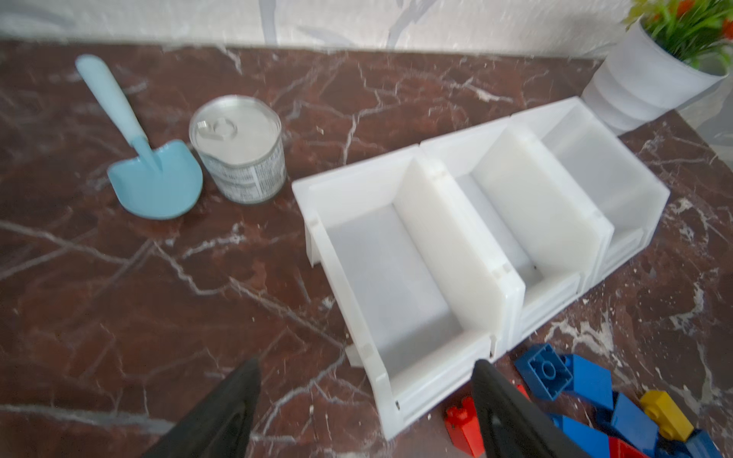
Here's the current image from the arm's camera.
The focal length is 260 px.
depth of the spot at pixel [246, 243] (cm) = 25.2
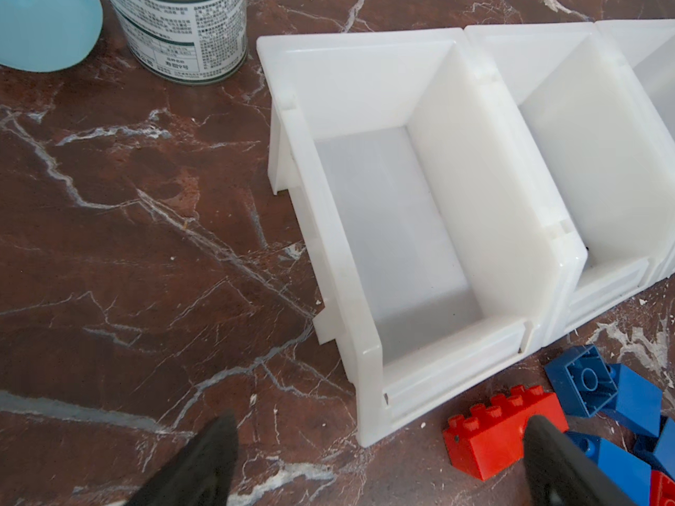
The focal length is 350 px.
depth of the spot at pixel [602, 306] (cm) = 22.0
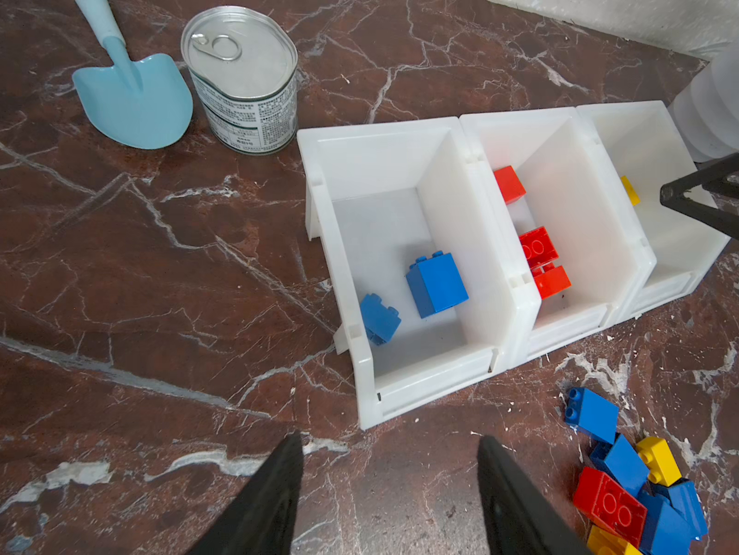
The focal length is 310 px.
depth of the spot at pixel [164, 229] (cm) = 24.6
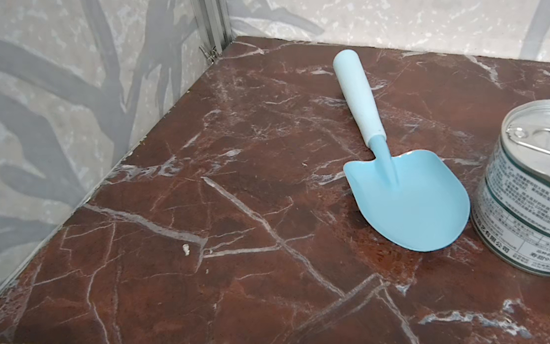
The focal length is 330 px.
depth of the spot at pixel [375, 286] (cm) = 18.9
